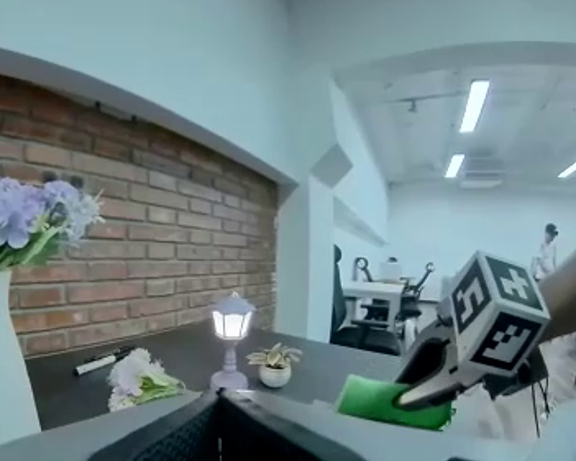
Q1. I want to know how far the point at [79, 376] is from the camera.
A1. 31.2 centimeters or so.

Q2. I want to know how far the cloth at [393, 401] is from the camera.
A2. 26.2 centimeters or so.

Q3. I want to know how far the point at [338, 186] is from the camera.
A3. 195.6 centimeters or so.

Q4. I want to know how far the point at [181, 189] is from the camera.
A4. 79.7 centimeters or so.

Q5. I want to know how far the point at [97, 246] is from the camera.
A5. 51.3 centimeters or so.

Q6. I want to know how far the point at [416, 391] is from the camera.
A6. 24.8 centimeters or so.

